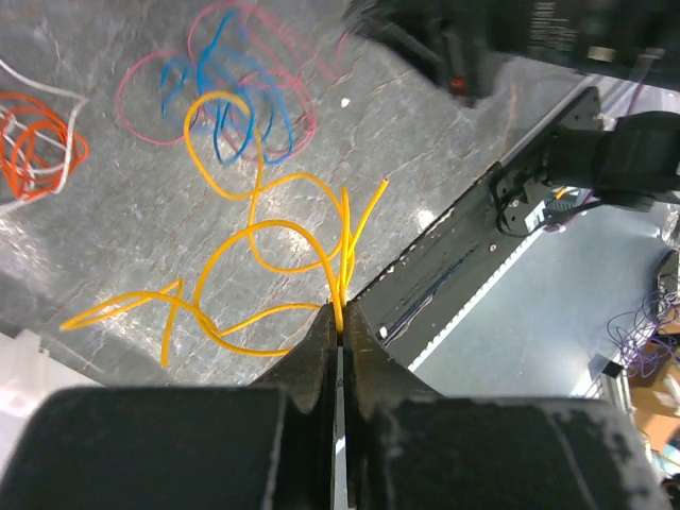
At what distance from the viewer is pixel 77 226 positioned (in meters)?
0.255

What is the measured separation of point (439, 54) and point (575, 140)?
33.0cm

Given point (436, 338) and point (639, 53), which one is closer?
point (639, 53)

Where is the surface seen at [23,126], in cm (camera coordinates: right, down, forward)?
(-17.8, -7.1, 22.8)

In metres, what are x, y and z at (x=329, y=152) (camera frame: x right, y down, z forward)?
(-0.014, -0.083, 0.335)

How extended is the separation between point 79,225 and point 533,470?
289 millimetres

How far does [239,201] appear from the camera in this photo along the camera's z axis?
1.003 ft

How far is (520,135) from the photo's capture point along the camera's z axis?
45.5 cm

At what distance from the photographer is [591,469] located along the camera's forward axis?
0.030 m

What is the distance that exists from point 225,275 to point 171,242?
0.155 feet

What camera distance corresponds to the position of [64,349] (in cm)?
26.9

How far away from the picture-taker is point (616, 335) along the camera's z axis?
73.3 cm

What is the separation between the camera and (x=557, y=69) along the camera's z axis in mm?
459

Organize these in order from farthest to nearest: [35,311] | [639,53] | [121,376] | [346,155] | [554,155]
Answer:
[554,155]
[346,155]
[121,376]
[35,311]
[639,53]

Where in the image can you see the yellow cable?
[255, 239]

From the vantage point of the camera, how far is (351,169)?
0.350 metres

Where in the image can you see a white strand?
[49,89]

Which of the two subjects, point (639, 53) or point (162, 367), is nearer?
point (639, 53)

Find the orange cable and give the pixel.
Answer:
[31,143]

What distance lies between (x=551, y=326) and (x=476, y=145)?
0.326 metres
